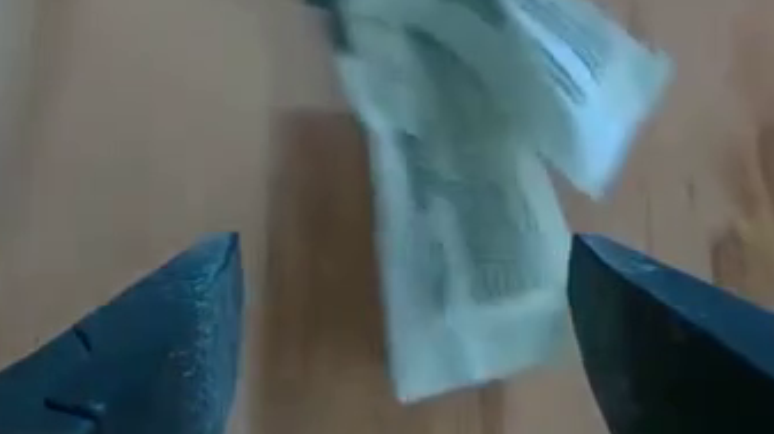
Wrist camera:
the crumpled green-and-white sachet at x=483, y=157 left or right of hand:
right
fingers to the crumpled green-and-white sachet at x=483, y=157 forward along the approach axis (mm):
12
